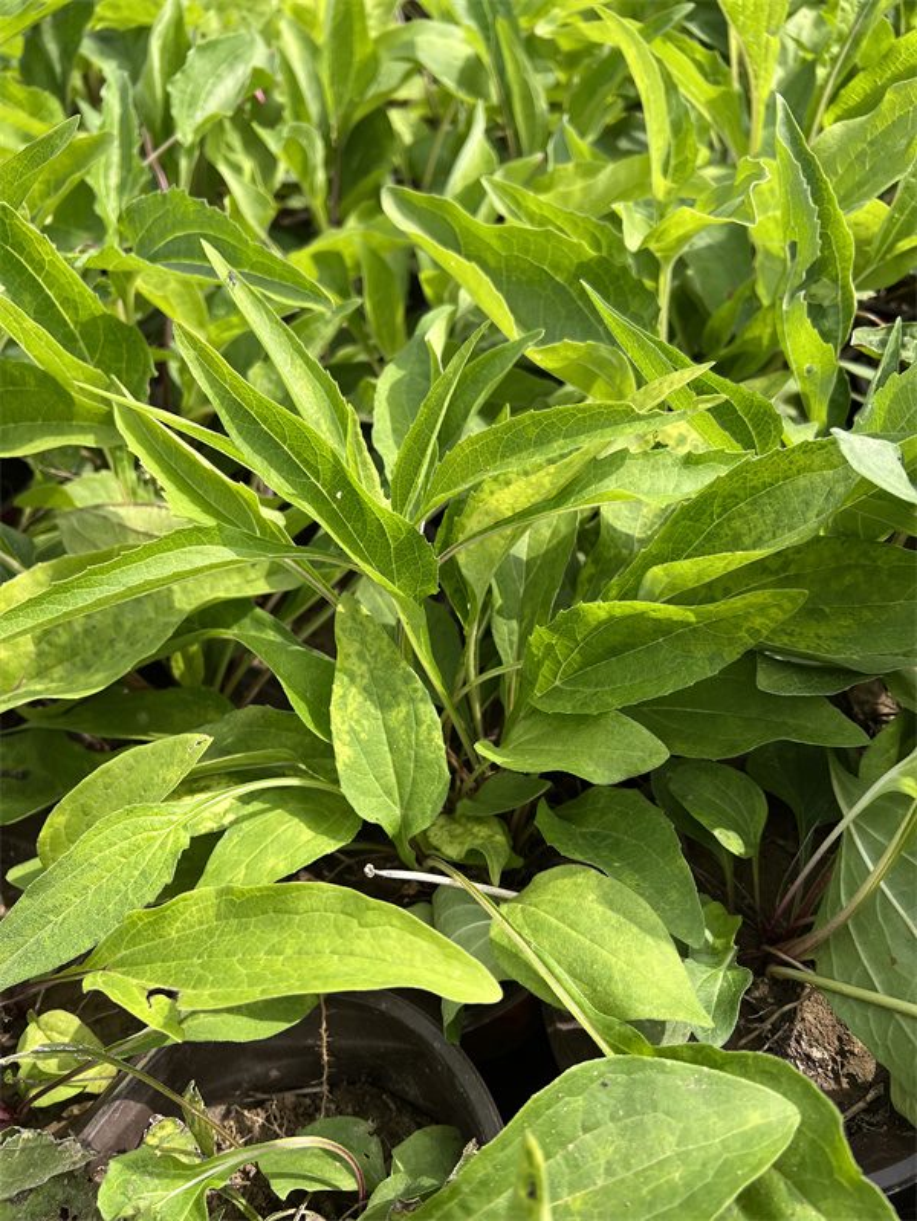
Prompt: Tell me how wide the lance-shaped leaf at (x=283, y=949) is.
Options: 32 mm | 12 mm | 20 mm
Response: 32 mm

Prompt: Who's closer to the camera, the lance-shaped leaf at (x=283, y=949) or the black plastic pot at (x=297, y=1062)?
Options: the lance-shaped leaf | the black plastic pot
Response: the lance-shaped leaf

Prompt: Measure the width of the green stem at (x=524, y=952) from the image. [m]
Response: 0.003 m

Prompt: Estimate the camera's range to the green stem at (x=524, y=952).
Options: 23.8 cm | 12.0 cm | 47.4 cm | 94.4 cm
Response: 47.4 cm

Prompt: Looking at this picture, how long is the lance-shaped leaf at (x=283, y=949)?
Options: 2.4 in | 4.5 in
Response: 4.5 in

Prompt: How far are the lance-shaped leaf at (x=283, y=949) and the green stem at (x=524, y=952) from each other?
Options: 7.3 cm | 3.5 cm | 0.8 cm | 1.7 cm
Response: 7.3 cm

